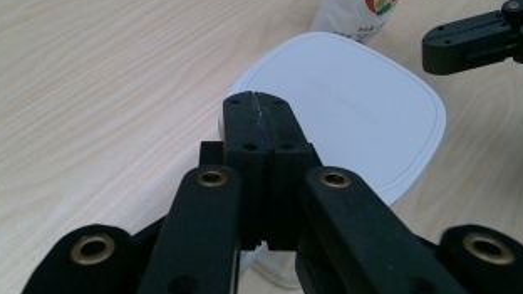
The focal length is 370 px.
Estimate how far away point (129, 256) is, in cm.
5.9
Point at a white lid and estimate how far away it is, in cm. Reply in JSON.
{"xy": [369, 111], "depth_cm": 12.6}
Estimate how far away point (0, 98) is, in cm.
27.4
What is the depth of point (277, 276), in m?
0.199
